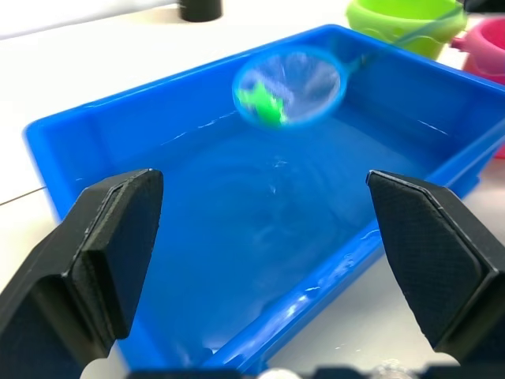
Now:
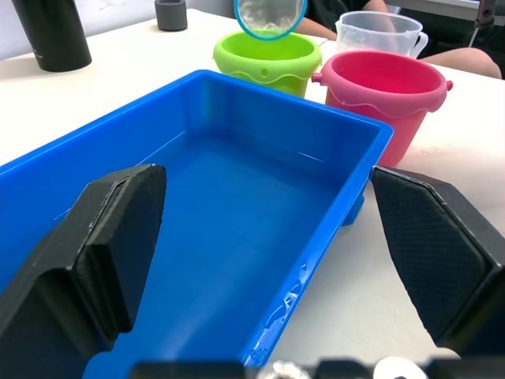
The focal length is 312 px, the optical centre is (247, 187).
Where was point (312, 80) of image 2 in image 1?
[451, 45]
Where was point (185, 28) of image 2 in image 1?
out of view
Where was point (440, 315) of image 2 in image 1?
on the gripper
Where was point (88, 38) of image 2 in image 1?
out of view
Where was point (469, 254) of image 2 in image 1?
on the gripper
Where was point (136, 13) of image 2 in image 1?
out of view
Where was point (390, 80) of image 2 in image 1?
out of view
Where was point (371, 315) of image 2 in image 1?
hidden
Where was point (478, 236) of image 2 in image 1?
on the gripper
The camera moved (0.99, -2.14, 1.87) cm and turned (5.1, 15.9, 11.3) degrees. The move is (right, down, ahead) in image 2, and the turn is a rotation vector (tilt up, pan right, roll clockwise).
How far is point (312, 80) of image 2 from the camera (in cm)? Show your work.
In image 1: (451, 45)
Lens distortion: too large to triangulate
Estimated depth: about 30.1 cm
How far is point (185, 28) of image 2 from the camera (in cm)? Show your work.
In image 1: out of view, so can't triangulate
Estimated depth: about 70.1 cm
